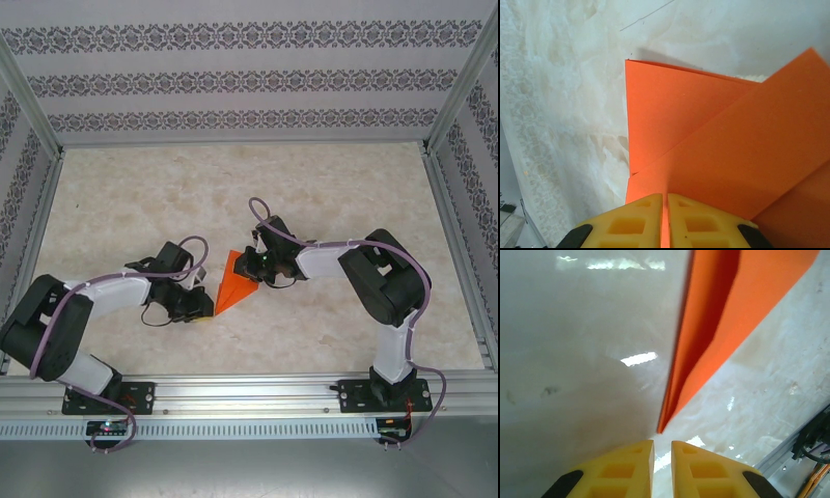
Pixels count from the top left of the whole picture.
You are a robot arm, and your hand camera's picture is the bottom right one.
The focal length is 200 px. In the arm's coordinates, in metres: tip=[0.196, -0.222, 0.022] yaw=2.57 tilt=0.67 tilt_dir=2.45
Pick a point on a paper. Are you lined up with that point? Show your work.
Paper: pixel (722, 316)
Where the gripper would land if it went straight down: (651, 437)
Error right in the image: about 0.039 m
Error up in the image: about 0.054 m
Image right, in the arm's axes = (cos(yaw), sin(yaw)) = (cos(2.57), sin(2.57)) = (-0.841, 0.541)
Image up, in the arm's axes = (-sin(yaw), cos(yaw)) = (-0.541, -0.841)
Move = error right * image right + error up * image up = 0.039 * (-0.841, 0.541) + 0.054 * (-0.541, -0.841) = (-0.062, -0.024) m
Target = tip + move = (0.196, -0.222) + (-0.062, -0.024) = (0.134, -0.246) m
Length of the move = sqrt((-0.062)^2 + (-0.024)^2) = 0.066 m
Lined up (within 0.02 m)? 0.066 >= 0.02, so no
